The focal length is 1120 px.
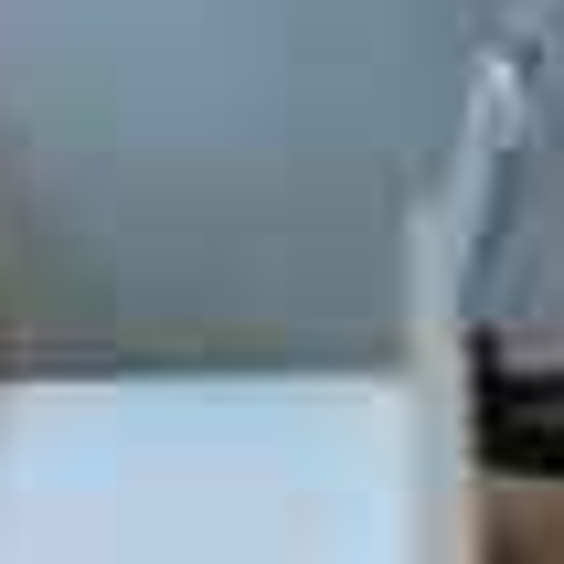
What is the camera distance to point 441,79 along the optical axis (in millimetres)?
466

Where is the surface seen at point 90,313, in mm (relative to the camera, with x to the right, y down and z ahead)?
(-95, 16, 554)

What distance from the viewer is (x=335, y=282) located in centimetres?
53.2

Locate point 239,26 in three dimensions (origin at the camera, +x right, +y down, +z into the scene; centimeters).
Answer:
(-1.8, -10.5, 45.8)

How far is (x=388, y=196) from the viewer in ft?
1.644

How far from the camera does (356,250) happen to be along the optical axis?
0.520m

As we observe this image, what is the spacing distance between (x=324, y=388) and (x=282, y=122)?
12.6 centimetres

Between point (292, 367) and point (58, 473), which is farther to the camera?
point (292, 367)

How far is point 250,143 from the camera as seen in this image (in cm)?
49.0

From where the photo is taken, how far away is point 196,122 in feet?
1.594

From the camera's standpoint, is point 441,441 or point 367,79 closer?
point 441,441

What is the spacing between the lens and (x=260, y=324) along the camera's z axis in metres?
0.551

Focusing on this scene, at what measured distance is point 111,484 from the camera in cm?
39.5

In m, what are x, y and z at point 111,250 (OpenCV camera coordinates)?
(-0.081, -0.015, 0.530)

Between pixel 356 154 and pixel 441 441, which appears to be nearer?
pixel 441 441

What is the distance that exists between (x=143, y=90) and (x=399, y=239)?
5.28 inches

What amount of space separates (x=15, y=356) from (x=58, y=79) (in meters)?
0.123

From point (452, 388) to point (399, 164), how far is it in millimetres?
186

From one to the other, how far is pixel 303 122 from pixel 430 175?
0.061 metres

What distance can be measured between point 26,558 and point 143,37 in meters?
0.217

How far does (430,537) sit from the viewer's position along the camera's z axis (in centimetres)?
28.7
